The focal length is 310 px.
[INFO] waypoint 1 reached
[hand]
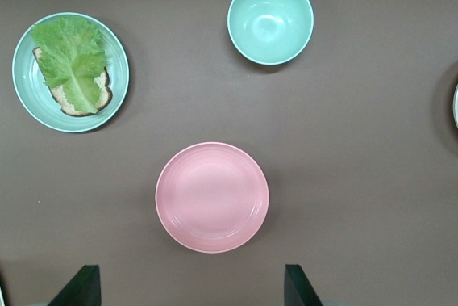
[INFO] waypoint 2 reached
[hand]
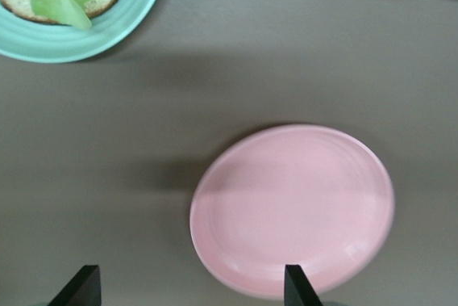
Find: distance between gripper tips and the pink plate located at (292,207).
~18.4 centimetres
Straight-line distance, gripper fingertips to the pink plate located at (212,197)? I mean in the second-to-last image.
~40.1 centimetres
